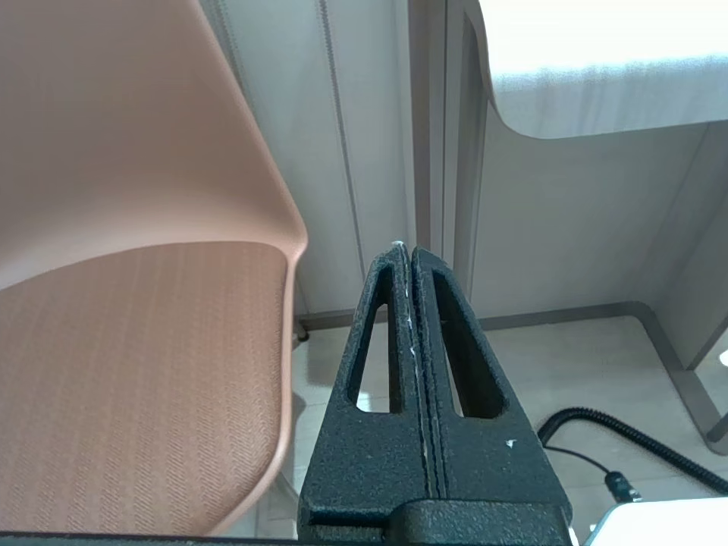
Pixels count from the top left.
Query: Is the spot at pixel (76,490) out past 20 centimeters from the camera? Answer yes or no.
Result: Yes
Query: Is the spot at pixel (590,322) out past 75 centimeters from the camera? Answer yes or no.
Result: Yes
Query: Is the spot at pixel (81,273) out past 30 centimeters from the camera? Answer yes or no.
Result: Yes
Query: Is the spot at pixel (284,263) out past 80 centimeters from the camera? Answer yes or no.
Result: No
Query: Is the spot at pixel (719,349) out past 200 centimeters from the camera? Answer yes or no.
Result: No
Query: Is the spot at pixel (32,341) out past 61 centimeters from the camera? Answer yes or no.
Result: No
